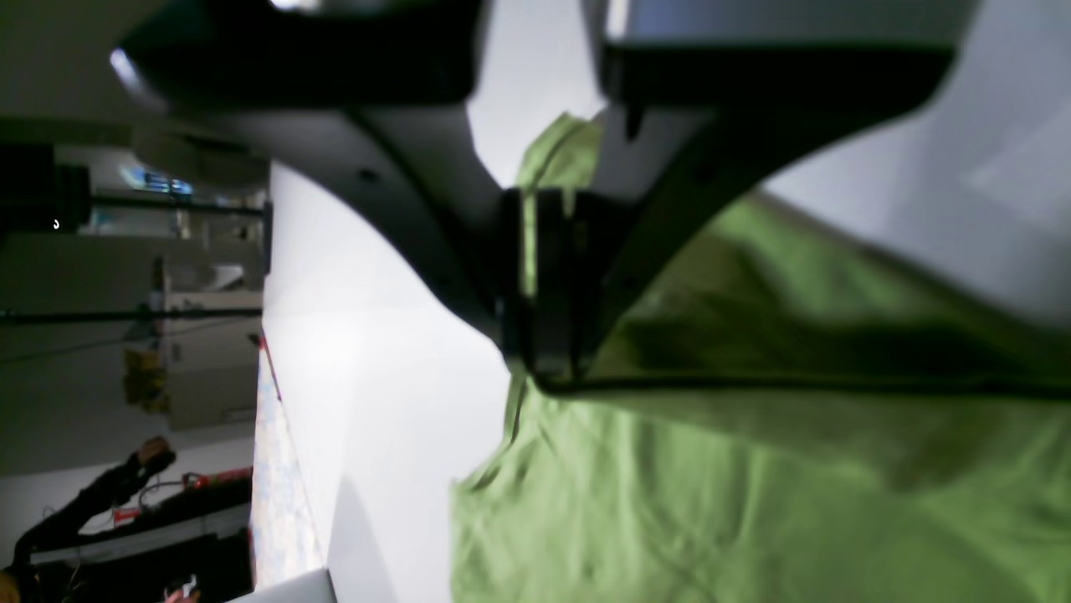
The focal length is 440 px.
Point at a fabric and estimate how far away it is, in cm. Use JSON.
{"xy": [805, 488], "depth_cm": 13.0}
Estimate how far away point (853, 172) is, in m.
0.126
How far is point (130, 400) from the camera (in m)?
3.054
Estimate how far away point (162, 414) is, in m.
3.111
